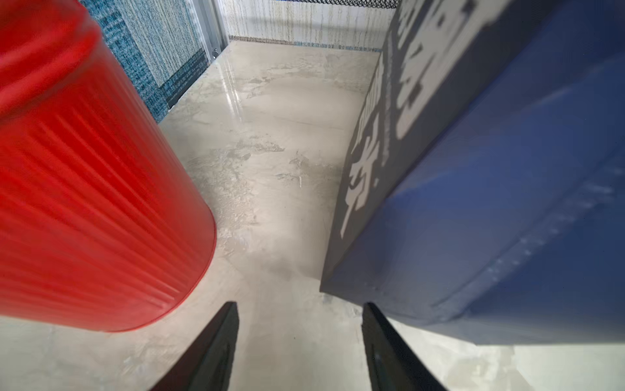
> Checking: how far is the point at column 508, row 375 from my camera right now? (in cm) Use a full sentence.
The depth of the point at column 508, row 375 is 12.7 cm.
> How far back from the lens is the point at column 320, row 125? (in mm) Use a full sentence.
The range from the camera to the point at column 320, row 125 is 257 mm.
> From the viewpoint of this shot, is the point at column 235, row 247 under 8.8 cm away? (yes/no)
No.
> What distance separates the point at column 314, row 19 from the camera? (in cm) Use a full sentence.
Relative to the camera, the point at column 314, row 19 sits at a depth of 36.0 cm.
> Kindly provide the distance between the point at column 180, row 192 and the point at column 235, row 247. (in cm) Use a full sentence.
The distance separating the point at column 180, row 192 and the point at column 235, row 247 is roughly 6.4 cm.
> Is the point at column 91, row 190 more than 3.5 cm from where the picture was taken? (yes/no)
Yes.
